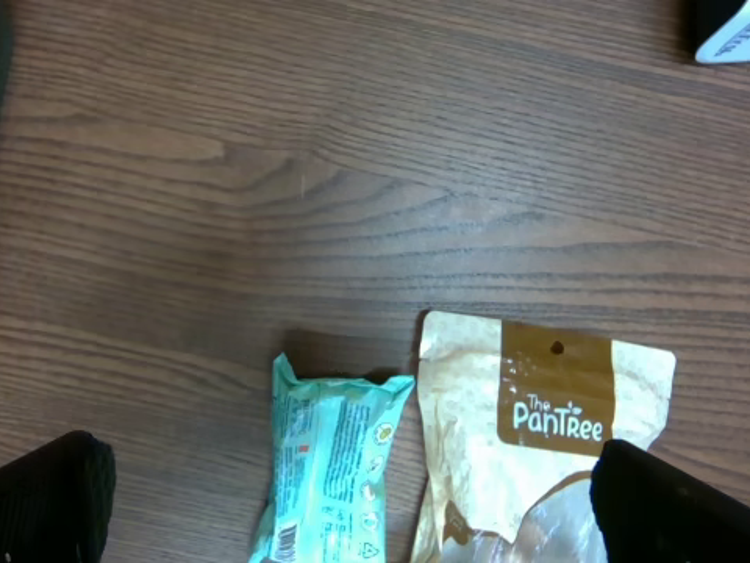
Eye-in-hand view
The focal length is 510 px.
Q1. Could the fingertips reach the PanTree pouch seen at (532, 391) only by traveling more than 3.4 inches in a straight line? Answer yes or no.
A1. yes

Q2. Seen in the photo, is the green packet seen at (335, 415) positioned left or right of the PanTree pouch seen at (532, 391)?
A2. left

